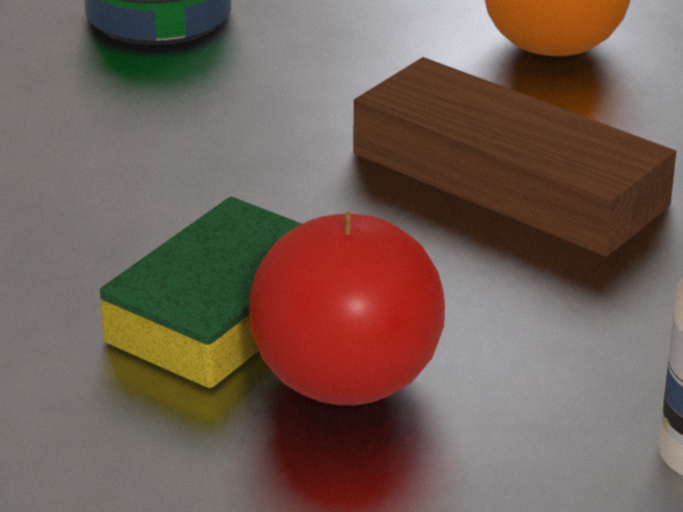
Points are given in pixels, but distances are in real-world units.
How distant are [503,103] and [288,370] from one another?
0.248m

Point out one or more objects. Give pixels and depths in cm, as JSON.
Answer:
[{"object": "sponge", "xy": [195, 293], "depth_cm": 91.4}]

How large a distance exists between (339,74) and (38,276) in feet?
0.806

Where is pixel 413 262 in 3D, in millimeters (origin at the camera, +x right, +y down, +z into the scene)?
(30, 3, 867)

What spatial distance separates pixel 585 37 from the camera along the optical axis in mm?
1132

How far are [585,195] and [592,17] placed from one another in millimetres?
171

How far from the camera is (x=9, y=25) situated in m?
1.193

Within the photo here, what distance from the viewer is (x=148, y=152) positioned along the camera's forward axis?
1.075m

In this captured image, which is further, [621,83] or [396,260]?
[621,83]

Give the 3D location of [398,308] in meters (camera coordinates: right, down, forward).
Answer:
(0.023, 0.022, 0.854)

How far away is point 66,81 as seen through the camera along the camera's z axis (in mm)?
1138

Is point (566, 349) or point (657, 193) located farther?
point (657, 193)

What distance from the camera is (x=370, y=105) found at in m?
1.052

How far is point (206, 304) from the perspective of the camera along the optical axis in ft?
2.978

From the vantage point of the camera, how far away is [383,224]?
880 mm

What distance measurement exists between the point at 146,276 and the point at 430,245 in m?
0.152

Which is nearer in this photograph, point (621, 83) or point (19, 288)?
point (19, 288)

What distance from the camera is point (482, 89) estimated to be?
3.500ft
